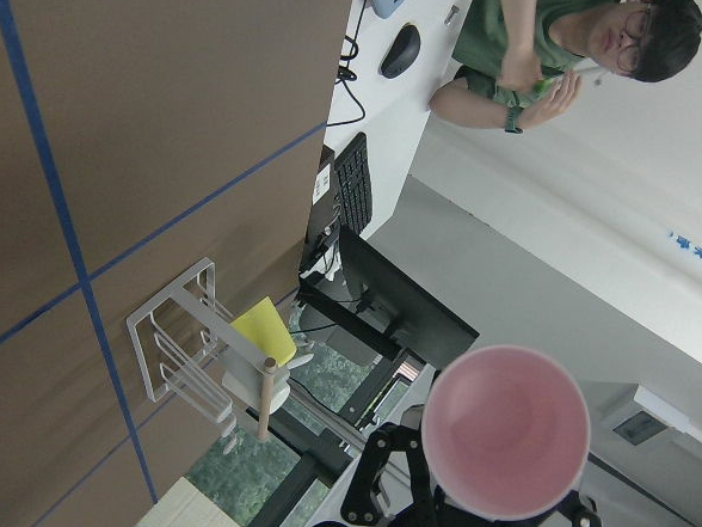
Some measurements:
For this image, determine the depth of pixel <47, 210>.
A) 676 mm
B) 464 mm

B) 464 mm

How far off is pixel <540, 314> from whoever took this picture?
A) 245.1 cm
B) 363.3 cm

A) 245.1 cm

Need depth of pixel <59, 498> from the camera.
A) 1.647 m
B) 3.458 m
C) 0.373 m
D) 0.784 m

D) 0.784 m

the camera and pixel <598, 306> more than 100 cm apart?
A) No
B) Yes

B) Yes

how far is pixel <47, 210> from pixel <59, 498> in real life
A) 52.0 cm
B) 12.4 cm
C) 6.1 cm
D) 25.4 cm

A) 52.0 cm

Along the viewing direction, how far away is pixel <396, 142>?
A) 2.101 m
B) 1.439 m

B) 1.439 m

